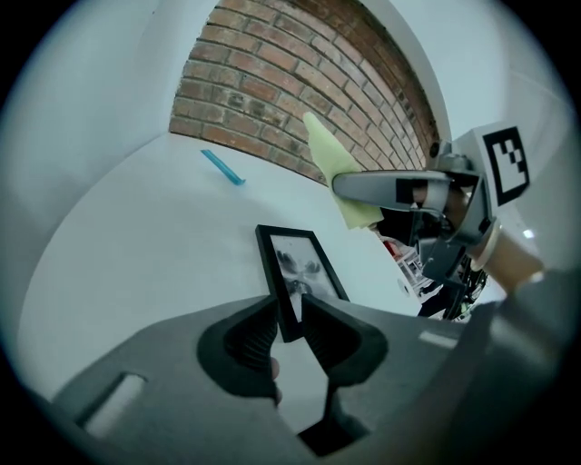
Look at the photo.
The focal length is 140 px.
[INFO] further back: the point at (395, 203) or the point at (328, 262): point at (328, 262)
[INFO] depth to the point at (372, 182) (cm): 10.3
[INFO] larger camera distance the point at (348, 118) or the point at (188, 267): point at (348, 118)
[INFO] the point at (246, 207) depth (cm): 23.1
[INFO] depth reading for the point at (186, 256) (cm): 12.5
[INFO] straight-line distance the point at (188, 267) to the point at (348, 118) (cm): 63.6
